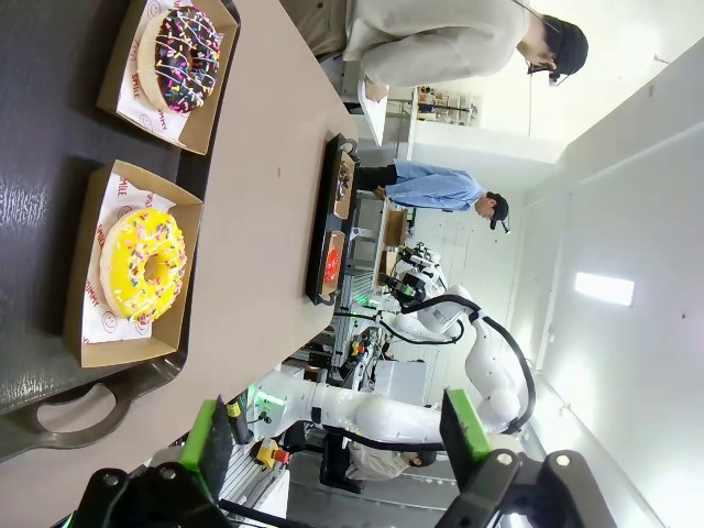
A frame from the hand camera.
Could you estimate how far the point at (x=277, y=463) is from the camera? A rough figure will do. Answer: Estimated at 47in.
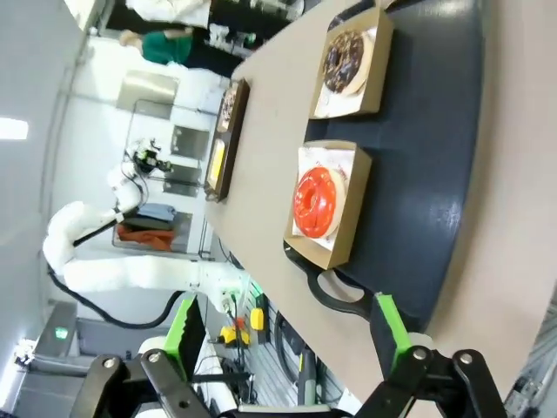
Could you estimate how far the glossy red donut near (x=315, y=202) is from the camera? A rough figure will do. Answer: Estimated at 15in.
